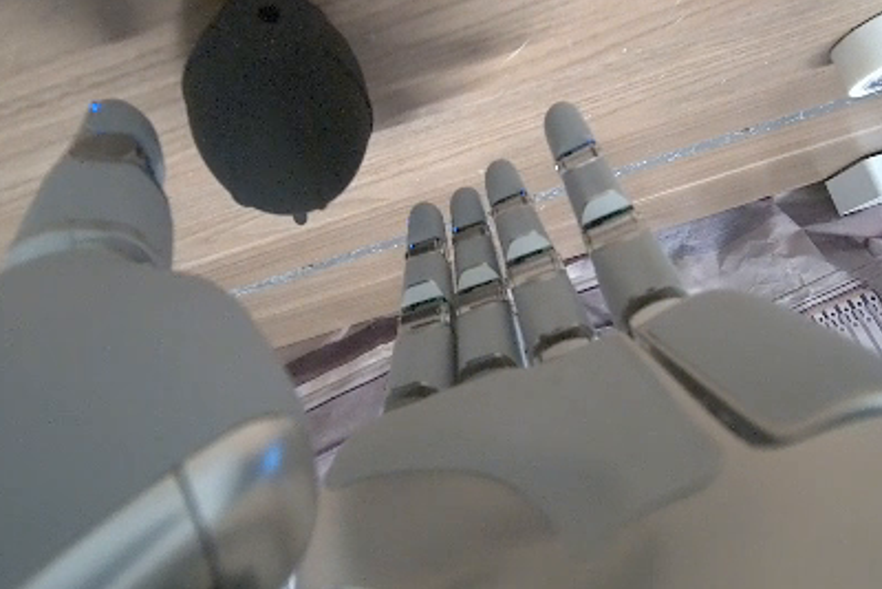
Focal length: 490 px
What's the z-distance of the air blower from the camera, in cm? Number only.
12.8
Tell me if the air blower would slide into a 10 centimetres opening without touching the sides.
Yes
